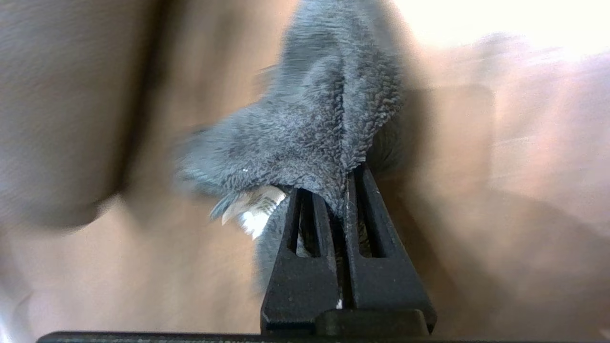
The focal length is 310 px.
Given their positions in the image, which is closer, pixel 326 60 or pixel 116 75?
pixel 326 60

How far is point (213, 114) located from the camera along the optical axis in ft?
0.64

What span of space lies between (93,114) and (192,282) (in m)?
0.16

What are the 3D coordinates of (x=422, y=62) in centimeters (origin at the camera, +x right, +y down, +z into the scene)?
(4.6, -4.4, 12.1)

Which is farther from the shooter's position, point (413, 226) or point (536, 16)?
point (413, 226)

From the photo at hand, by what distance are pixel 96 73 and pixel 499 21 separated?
21.4 centimetres

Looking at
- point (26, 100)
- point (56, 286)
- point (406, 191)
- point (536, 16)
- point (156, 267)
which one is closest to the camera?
point (536, 16)

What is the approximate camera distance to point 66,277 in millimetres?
513

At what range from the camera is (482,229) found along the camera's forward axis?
0.12m

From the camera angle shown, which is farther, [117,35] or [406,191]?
[117,35]

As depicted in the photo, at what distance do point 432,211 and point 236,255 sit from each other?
147 millimetres

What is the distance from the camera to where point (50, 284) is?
58.4cm

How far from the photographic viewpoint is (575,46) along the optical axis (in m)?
0.09

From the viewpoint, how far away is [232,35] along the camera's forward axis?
16.9 cm

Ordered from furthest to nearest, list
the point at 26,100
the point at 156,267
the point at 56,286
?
1. the point at 56,286
2. the point at 156,267
3. the point at 26,100

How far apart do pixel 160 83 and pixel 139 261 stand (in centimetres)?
20.5

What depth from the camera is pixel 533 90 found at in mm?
102

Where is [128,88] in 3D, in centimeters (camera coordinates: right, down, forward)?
(-12.6, -5.9, 21.4)

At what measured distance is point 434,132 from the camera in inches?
4.88

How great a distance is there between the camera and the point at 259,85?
17.2 cm

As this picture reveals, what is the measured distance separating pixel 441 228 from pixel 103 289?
0.47m

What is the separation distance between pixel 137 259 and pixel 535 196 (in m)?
0.35

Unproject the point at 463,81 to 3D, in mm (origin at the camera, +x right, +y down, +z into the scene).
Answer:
(58, -34, 114)
